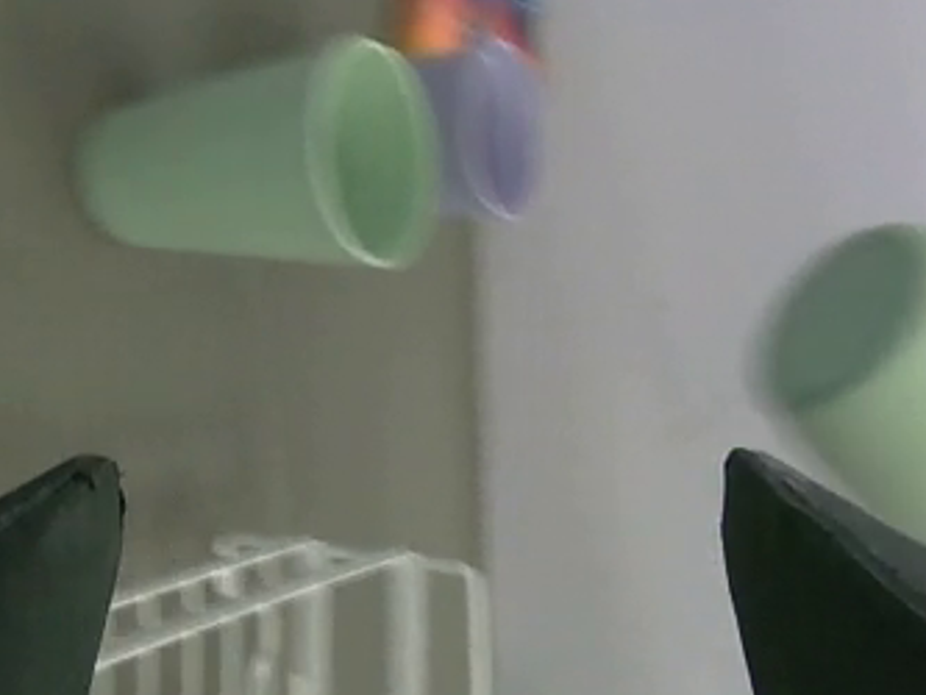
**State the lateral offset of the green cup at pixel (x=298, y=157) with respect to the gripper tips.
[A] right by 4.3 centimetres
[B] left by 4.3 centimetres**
[B] left by 4.3 centimetres

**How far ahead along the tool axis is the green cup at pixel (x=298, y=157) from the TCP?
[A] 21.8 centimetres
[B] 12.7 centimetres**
[A] 21.8 centimetres

